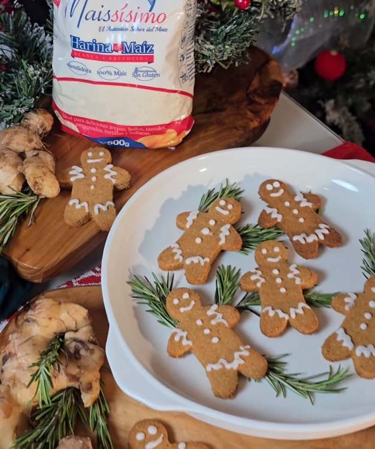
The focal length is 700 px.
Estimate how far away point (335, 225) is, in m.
0.619
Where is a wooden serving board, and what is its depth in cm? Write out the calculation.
Location: (214, 129)
Opposite edges: (10, 260), (278, 69)
Span in the image = √((278 - 10)² + (260 - 69)²) = 329 px
Physical span ≈ 32.6 cm
Distance = focal length × physical span / span in the image = 700 × 32.6 / 329 = 69.4 cm
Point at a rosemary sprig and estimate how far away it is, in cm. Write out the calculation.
Location: (302, 382)
Opposite edges: (258, 380), (345, 388)
Span in the image = √((345 - 258)² + (388 - 380)²) = 87 px
Physical span ≈ 6.6 cm
Distance = focal length × physical span / span in the image = 700 × 6.6 / 87 = 53.1 cm
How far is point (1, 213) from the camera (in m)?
0.612
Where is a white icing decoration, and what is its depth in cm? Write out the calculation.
Location: (230, 364)
Opposite edges: (206, 371), (248, 352)
Span in the image = √((248 - 206)² + (371 - 352)²) = 46 px
Physical span ≈ 3.5 cm
Distance = focal length × physical span / span in the image = 700 × 3.5 / 46 = 53.3 cm
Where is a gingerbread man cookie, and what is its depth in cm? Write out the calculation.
Location: (212, 342)
Opposite edges: (170, 294), (251, 378)
Span in the image = √((251 - 170)² + (378 - 294)²) = 117 px
Physical span ≈ 9.1 cm
Distance = focal length × physical span / span in the image = 700 × 9.1 / 117 = 54.4 cm
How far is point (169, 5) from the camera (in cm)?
60.0
